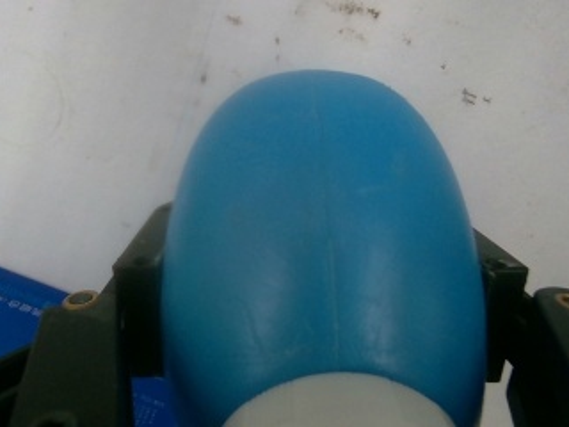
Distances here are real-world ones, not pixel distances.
point (432, 18) distance from point (230, 200):
172mm
closer one (point (88, 312), point (541, 100)):
point (88, 312)
point (230, 200) distance from lens:
72mm
point (432, 18) camera distance:
192mm
